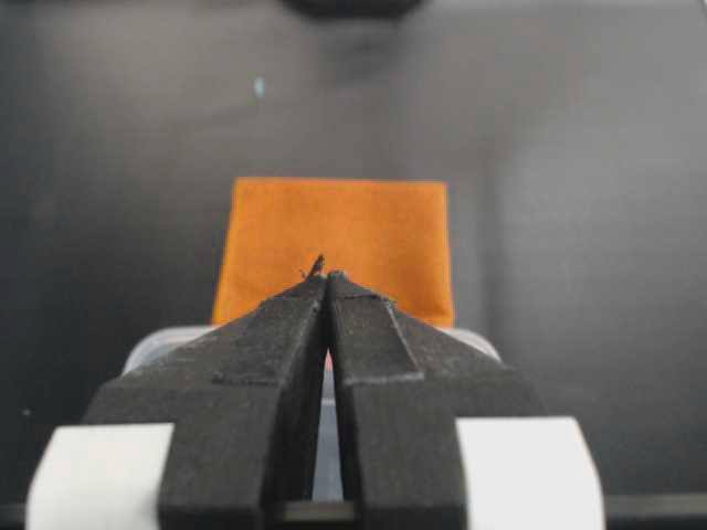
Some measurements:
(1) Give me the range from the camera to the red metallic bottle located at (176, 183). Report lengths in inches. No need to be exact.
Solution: can't see any red metallic bottle
(2) Any towel in view?
Solution: yes
(3) Tell me the distance from the camera to the spot at pixel (197, 55). Report lengths in inches. No need to be exact.
Solution: 25 inches
